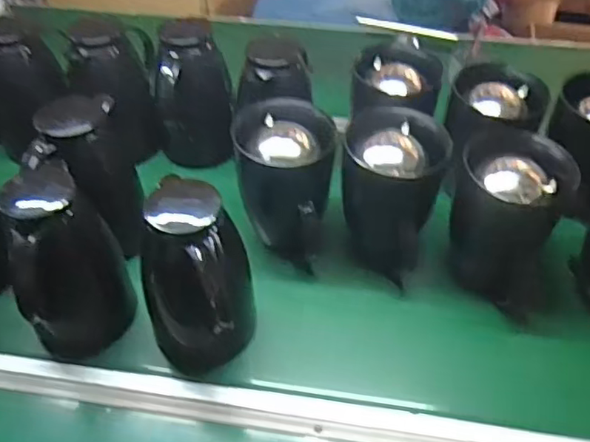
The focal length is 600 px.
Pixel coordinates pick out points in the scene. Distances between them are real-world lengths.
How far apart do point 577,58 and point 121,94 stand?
108.5cm

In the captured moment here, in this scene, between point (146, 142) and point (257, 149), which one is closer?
point (257, 149)

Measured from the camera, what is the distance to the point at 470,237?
0.76 metres

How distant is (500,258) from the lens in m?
0.74

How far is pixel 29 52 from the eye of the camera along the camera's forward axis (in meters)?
0.90

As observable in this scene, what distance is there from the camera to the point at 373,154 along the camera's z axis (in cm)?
75.3

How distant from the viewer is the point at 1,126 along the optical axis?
0.92 meters

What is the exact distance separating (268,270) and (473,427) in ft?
1.06

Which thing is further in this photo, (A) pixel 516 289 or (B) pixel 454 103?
(B) pixel 454 103

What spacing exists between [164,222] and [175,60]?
34.1 cm

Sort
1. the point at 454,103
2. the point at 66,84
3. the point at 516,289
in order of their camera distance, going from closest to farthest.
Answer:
the point at 516,289 → the point at 454,103 → the point at 66,84

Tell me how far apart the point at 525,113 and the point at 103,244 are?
22.91 inches

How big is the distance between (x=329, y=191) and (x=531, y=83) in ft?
1.08

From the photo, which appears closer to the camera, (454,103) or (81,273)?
(81,273)

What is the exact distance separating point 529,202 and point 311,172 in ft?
0.88

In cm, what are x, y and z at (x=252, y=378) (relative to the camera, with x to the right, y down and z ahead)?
(-5.9, 22.0, 83.4)

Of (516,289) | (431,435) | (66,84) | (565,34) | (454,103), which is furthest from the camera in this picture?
(565,34)

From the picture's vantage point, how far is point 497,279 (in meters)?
0.76

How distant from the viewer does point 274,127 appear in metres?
0.78

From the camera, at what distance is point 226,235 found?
668mm

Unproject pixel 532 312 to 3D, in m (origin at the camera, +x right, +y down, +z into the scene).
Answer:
(0.297, 0.114, 0.748)

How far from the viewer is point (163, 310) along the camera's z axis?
675 mm

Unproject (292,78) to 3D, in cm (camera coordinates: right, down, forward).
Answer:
(-0.4, -19.5, 81.4)
